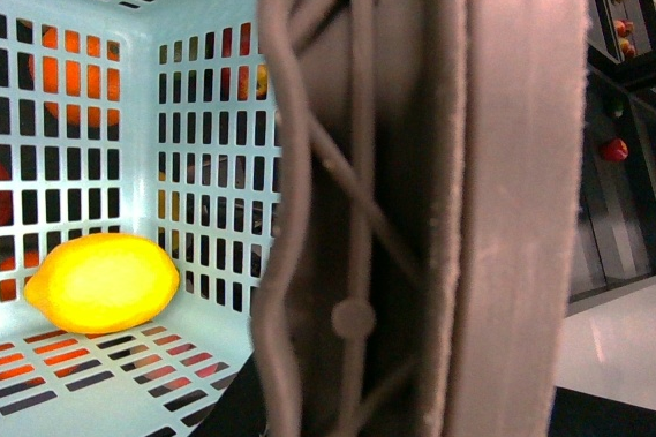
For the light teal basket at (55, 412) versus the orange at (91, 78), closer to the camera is the light teal basket.
